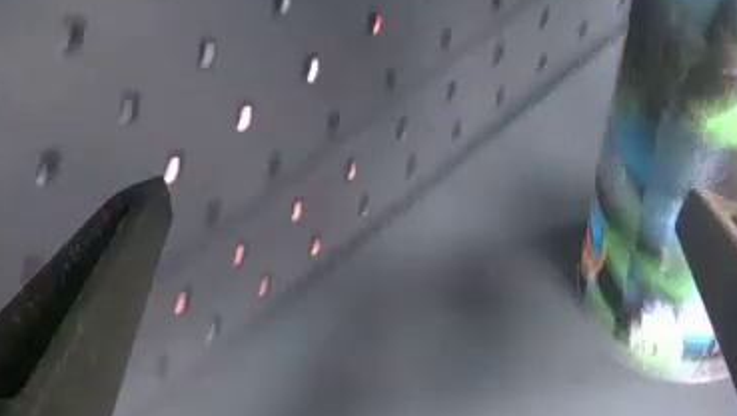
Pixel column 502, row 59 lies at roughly 26.2 cm from the camera.
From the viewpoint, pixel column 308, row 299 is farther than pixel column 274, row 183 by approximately 4.1 cm.
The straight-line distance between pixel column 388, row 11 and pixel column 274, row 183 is 6.6 cm.
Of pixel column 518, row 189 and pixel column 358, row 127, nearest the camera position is pixel column 358, row 127.
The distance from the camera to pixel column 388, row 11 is 21.0 cm.
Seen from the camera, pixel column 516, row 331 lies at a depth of 23.9 cm.
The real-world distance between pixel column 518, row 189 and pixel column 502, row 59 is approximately 5.2 cm.
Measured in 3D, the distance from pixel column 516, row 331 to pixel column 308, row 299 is 8.2 cm.
